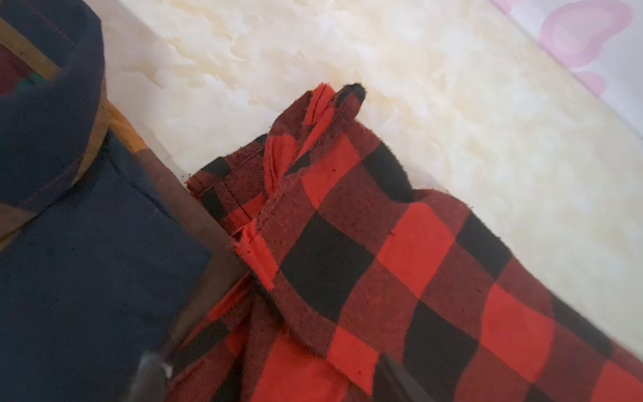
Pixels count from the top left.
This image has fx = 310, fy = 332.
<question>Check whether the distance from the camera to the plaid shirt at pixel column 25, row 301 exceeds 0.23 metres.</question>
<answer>Nope.</answer>
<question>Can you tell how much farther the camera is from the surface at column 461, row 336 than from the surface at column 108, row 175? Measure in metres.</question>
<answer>0.064</answer>
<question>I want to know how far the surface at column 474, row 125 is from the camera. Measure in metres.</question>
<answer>0.266</answer>
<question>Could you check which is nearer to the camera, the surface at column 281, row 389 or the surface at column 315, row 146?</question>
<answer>surface at column 281, row 389</answer>
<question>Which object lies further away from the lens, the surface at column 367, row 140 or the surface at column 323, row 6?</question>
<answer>surface at column 323, row 6</answer>
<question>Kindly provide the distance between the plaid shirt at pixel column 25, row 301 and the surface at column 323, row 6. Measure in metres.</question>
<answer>0.255</answer>
